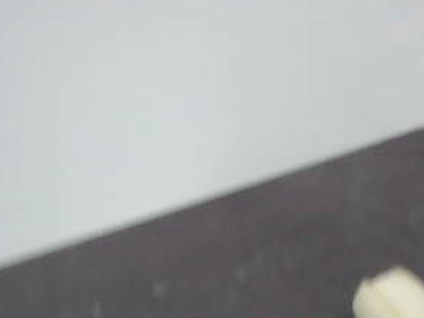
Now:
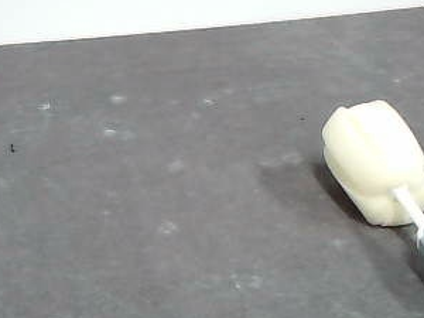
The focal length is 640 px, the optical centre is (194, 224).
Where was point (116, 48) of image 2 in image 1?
[149, 233]
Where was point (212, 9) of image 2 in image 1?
[227, 177]
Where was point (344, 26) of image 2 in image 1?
[351, 165]
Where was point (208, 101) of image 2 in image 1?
[241, 276]
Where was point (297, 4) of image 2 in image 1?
[304, 155]
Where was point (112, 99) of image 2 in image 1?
[154, 292]
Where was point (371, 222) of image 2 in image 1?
out of view
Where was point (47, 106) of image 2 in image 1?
[98, 312]
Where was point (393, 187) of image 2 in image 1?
out of view
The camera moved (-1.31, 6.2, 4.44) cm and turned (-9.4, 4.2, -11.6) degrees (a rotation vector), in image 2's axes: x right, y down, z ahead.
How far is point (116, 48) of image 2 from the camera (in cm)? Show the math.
In image 1: (149, 233)
Lens distortion: small
With the camera's turn undone = (149, 233) rotated by (9.4, -4.2, 11.6) degrees = (111, 113)
Parallax in y = 113 - 48 = 65 px
Pixels from centre = 113 - 224 = -111 px
Depth = (focal length × move down - pixels from centre × move ahead) / parallax = (640 × 6.2 - (-111) × 4.44) / 65 = (3968 - (-492.84)) / 65 = 4460.84 / 65 = 68.6 cm
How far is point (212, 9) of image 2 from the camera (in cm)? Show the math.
In image 1: (227, 177)
Lens distortion: small
With the camera's turn undone = (227, 177) rotated by (9.4, -4.2, 11.6) degrees = (200, 73)
Parallax in y = 73 - 9 = 64 px
Pixels from centre = 73 - 224 = -151 px
Depth = (focal length × move down - pixels from centre × move ahead) / parallax = (640 × 6.2 - (-151) × 4.44) / 64 = (3968 - (-670.44)) / 64 = 4638.44 / 64 = 72.5 cm
